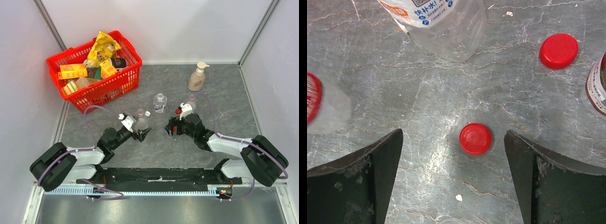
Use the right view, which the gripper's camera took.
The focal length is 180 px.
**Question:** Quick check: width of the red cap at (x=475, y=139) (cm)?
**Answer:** Maybe 3.3 centimetres.

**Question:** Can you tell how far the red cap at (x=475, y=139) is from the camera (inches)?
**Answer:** Depth: 7.1 inches.

